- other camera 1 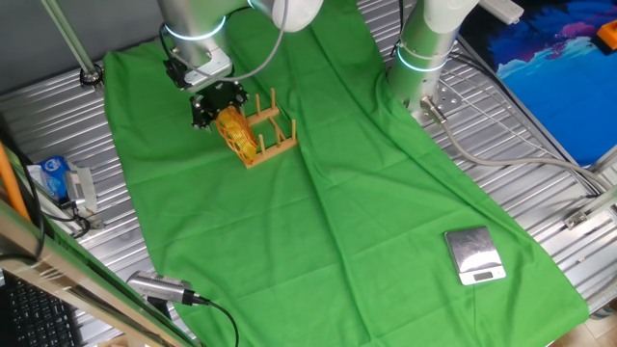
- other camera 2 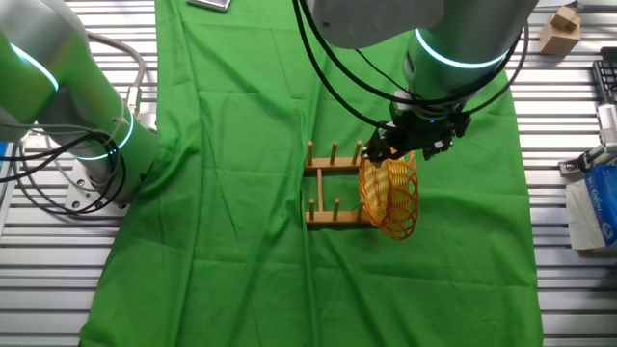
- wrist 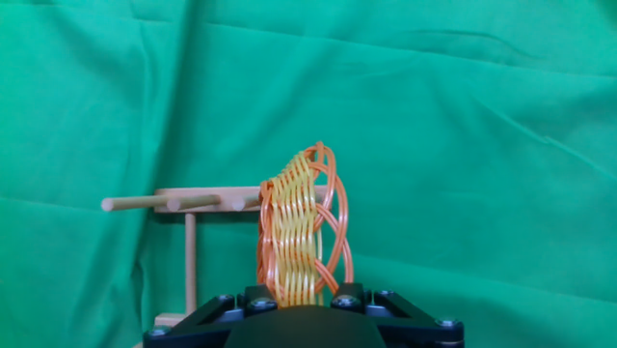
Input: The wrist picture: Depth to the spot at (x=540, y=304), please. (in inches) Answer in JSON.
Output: {"value_in": 14.4}
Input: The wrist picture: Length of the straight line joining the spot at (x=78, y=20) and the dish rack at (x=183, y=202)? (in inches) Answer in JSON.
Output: {"value_in": 7.7}
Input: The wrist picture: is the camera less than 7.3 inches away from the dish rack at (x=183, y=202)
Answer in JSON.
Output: {"value": false}
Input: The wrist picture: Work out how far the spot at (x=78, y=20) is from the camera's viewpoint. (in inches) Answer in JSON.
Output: {"value_in": 15.2}
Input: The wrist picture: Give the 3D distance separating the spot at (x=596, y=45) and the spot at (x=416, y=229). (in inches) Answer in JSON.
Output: {"value_in": 8.4}
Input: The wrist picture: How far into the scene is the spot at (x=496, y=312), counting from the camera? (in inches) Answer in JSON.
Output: {"value_in": 14.6}
